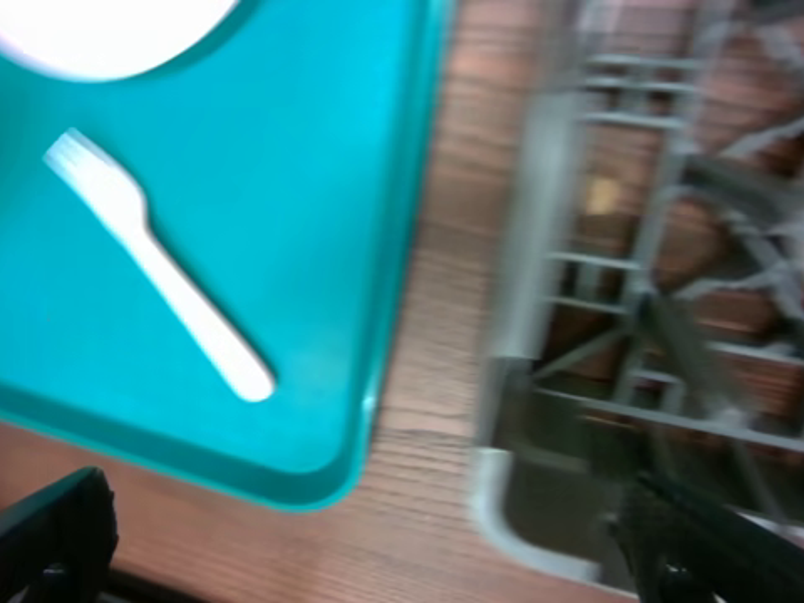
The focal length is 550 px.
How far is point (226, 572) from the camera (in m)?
0.36
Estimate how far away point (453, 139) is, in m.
0.23
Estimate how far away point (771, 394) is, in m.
0.23
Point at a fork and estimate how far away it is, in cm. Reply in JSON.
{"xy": [87, 168], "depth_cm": 26.4}
